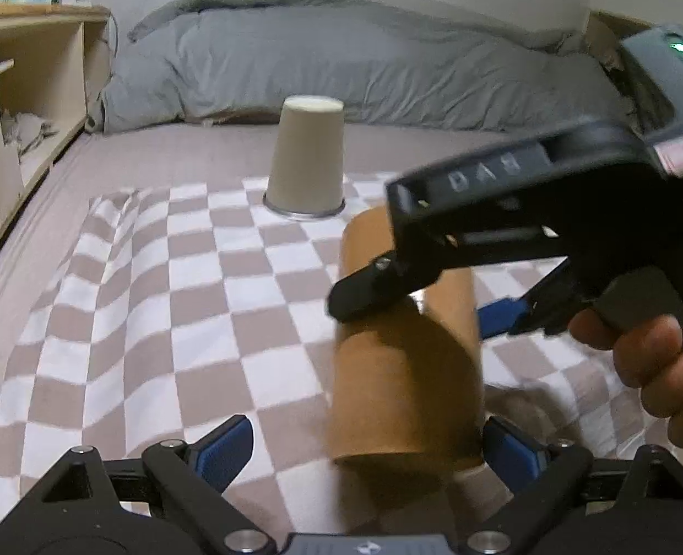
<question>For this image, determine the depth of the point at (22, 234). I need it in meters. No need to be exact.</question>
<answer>0.41 m</answer>
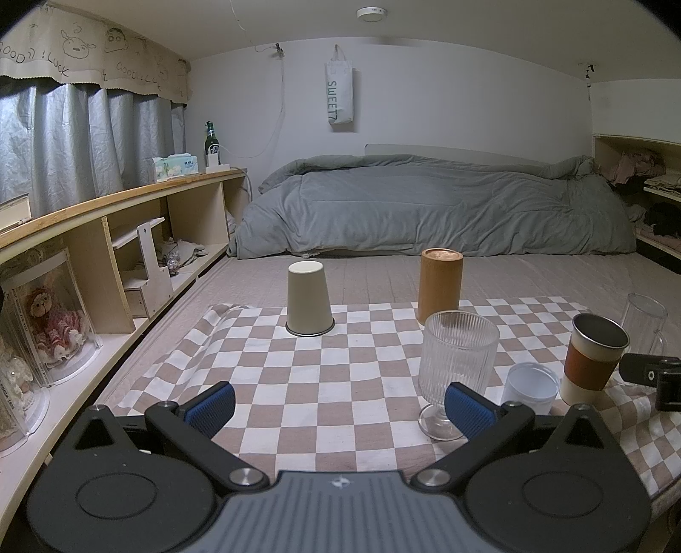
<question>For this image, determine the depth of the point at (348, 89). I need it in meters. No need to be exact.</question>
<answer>1.13 m</answer>
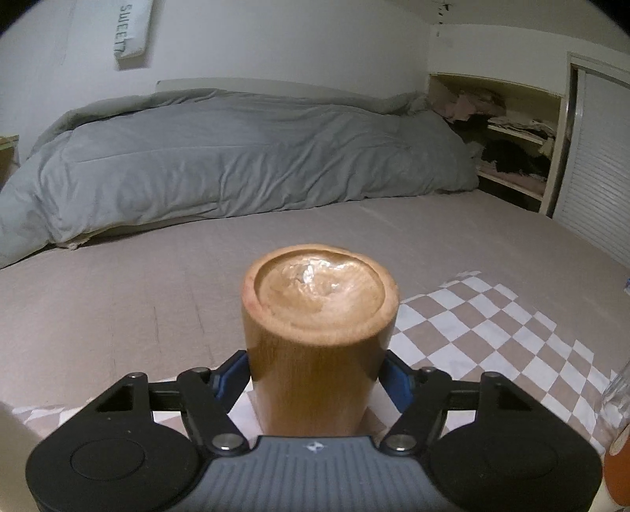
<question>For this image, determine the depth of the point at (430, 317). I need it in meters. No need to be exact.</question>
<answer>0.30 m</answer>
